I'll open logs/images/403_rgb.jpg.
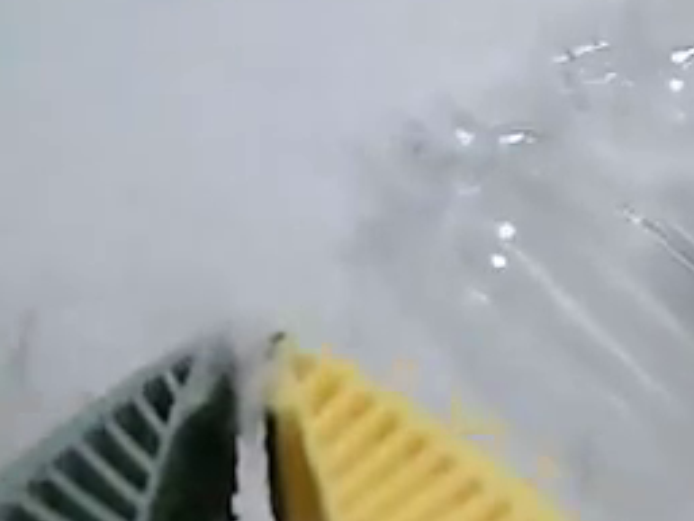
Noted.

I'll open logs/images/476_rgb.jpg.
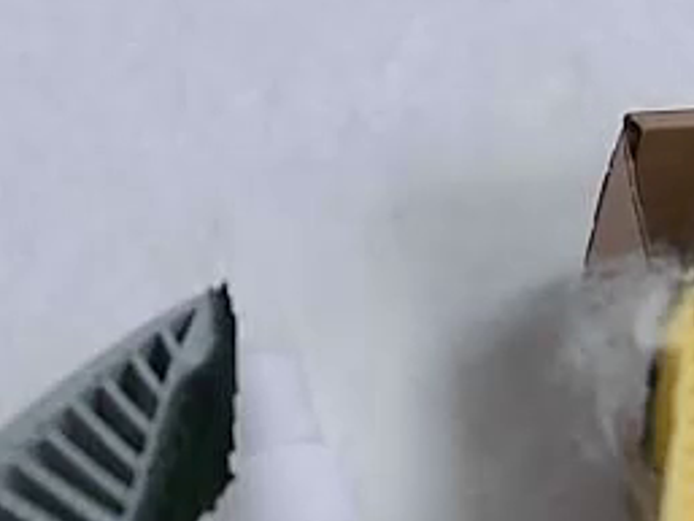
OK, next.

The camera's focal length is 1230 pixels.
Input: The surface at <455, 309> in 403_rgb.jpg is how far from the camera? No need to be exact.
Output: It's 10 inches away.
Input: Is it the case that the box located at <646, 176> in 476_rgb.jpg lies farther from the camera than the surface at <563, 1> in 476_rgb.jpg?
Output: no
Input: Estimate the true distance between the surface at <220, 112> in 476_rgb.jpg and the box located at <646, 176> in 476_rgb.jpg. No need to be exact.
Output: Roughly 4 inches in a straight line.
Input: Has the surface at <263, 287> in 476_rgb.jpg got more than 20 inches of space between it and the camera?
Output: no
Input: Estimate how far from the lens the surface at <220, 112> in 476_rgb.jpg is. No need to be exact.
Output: Roughly 11 inches.
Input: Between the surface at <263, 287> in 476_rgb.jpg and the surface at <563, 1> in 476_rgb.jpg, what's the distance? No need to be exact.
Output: Close to 4 inches.
